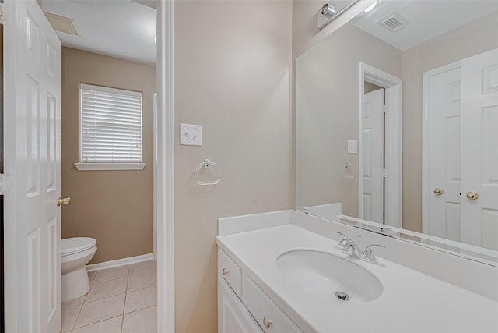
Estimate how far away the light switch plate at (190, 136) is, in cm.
115.5
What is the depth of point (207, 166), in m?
1.184
